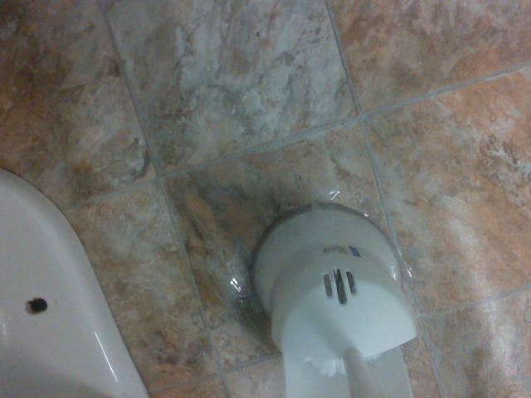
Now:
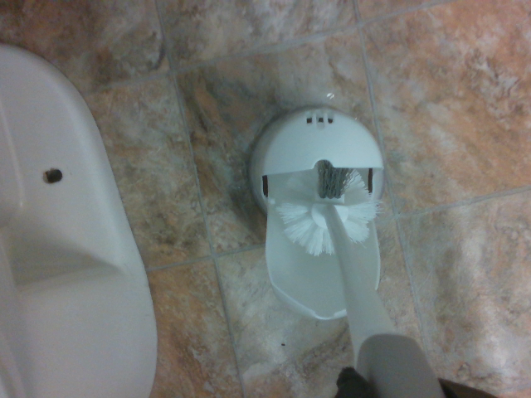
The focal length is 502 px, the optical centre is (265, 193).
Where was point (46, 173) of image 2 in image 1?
[28, 303]
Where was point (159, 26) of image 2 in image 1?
[140, 131]
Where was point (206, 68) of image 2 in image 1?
[196, 172]
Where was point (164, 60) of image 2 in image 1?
[150, 166]
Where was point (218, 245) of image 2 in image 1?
[225, 360]
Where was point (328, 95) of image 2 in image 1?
[333, 193]
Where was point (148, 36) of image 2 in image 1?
[130, 144]
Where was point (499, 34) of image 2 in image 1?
[514, 117]
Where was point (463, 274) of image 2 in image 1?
[492, 373]
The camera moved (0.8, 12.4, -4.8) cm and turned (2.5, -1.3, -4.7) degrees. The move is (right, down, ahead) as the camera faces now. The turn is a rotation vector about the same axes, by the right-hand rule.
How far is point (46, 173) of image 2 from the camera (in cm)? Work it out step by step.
Match in image 1: (28, 303)
Lens distortion: small
Corrected for the turn = (28, 303) rotated by (-2.5, 1.3, 4.7) degrees = (31, 305)
Parallax in y = 305 − 173 = 132 px
Pixels from centre = 305 − 193 = 112 px
Depth = (focal length × move down − pixels from centre × move ahead) ÷ parallax = (502 × 12.4 − 112 × (-4.8)) ÷ 132 = (6224.8 − (-537.6)) ÷ 132 = 6762.4 ÷ 132 = 51.2 cm
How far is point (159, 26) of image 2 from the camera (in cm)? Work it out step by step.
Match in image 1: (140, 131)
Lens distortion: small
Corrected for the turn = (140, 131) rotated by (-2.5, 1.3, 4.7) degrees = (157, 144)
Parallax in y = 144 − 26 = 118 px
Pixels from centre = 144 − 193 = -49 px
Depth = (focal length × move down − pixels from centre × move ahead) ÷ parallax = (502 × 12.4 − (-49) × (-4.8)) ÷ 118 = (6224.8 − 235.2) ÷ 118 = 5989.6 ÷ 118 = 50.8 cm
